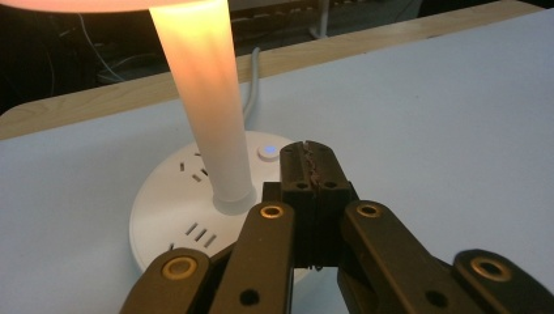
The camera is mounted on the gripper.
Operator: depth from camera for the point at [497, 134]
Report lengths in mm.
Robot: Around 230 mm.
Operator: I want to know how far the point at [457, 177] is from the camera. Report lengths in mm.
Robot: Around 199 mm.
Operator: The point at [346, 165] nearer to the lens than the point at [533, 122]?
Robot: Yes.
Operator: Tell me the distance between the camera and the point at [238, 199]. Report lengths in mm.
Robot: Around 143 mm.
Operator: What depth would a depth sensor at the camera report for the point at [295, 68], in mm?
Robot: Around 334 mm.
